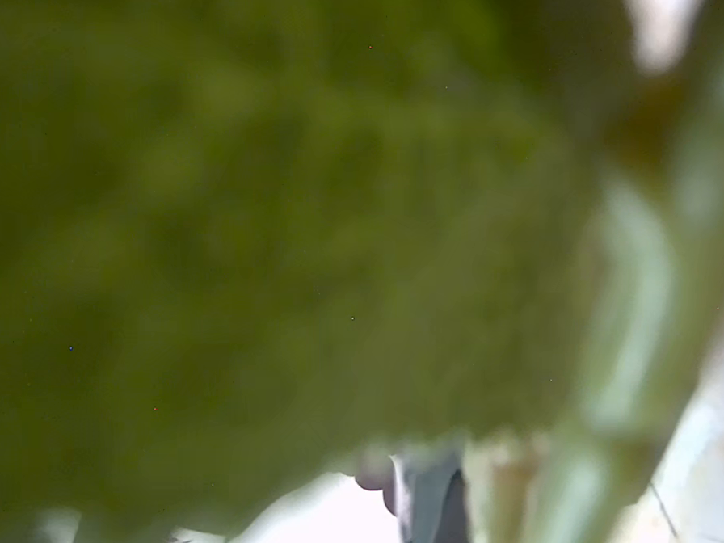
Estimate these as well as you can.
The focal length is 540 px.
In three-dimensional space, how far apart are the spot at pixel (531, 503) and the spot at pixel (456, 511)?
My estimate is 0.012 m.

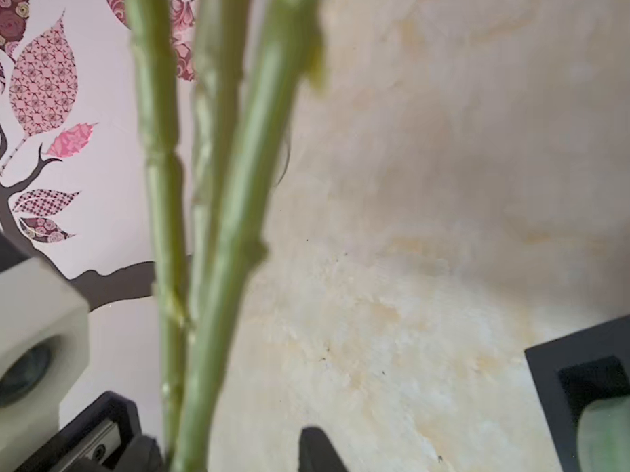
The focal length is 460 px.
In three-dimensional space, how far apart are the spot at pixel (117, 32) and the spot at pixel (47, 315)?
My estimate is 0.646 m.

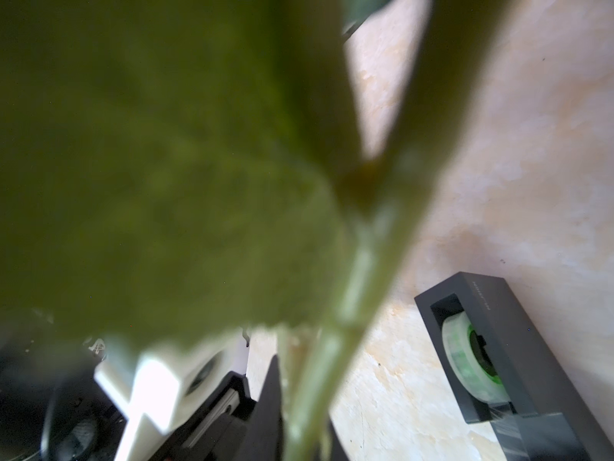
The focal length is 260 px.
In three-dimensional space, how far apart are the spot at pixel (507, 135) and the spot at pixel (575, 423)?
My estimate is 0.192 m.

